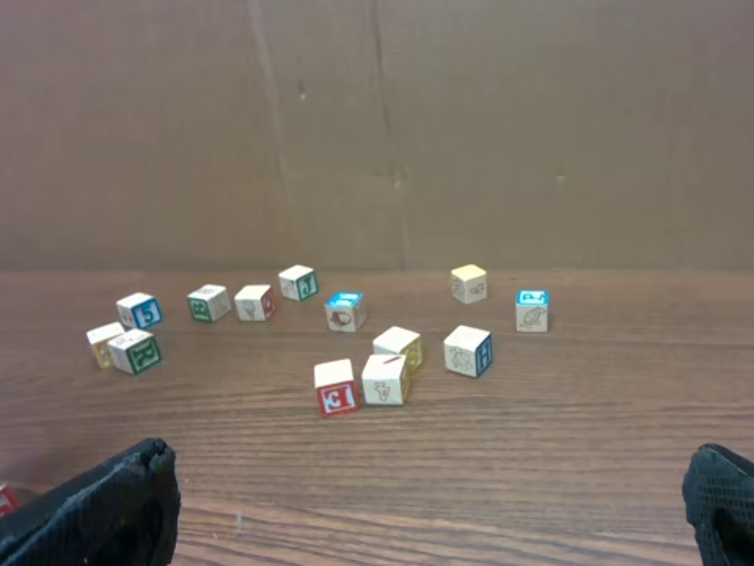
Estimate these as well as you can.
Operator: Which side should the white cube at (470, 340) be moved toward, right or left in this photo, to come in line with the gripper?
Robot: Left.
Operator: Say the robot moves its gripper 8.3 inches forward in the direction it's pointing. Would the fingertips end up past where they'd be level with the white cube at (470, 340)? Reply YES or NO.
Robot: NO.
